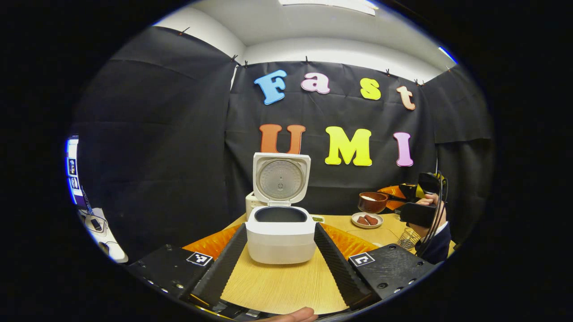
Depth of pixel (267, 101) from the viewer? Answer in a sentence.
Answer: It's roughly 0.948 m from the lens.
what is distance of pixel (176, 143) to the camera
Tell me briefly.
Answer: Roughly 0.601 m.
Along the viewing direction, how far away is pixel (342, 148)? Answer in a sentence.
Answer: I'd estimate 0.879 m.
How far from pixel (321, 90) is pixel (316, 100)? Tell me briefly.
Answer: About 0.110 m apart.
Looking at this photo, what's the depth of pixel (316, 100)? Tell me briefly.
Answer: Roughly 0.900 m.
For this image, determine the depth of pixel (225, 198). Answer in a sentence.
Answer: It's roughly 0.916 m from the lens.
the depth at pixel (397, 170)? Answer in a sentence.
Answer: Pixel (397, 170) sits about 0.792 m away.
